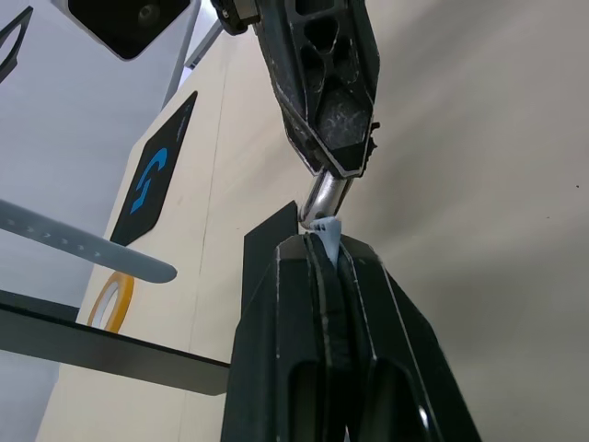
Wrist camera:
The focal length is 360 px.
range to the point at [490, 95]: 150 millimeters
the point at [245, 194] depth from viewpoint: 304 millimeters
more distant of the point at [360, 325] / the point at [184, 92]: The point at [184, 92]
depth to the point at [505, 246]: 121 millimeters
d(the point at [426, 33], the point at [505, 246]): 139 millimeters
the point at [360, 325] to the point at [184, 92] dist: 712 millimeters
